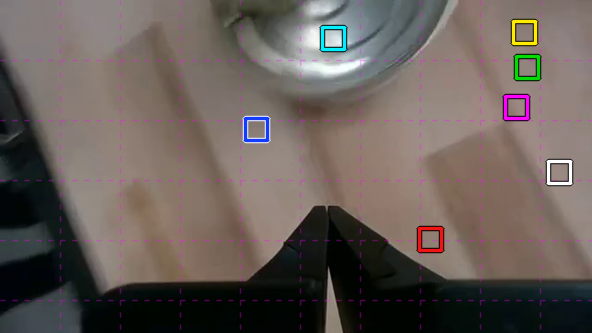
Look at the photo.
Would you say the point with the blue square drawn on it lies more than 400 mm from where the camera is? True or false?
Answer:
false
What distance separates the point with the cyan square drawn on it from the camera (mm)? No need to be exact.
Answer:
136
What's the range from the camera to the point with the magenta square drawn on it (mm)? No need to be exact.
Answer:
128
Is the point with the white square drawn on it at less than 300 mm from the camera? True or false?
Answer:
true
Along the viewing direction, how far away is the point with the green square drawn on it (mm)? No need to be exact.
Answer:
126
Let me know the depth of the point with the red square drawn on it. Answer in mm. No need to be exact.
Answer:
136
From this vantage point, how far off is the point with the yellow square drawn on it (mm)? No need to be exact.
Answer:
126
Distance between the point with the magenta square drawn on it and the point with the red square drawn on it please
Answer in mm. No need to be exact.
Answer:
68
